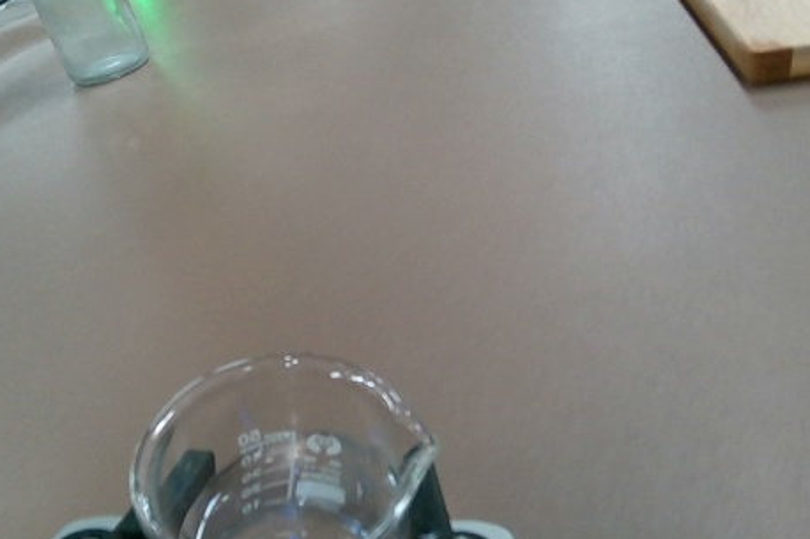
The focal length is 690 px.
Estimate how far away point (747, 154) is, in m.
0.268
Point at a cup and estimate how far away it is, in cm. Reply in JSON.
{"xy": [278, 474], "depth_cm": 14.9}
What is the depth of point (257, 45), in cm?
55.1
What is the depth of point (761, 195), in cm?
24.6
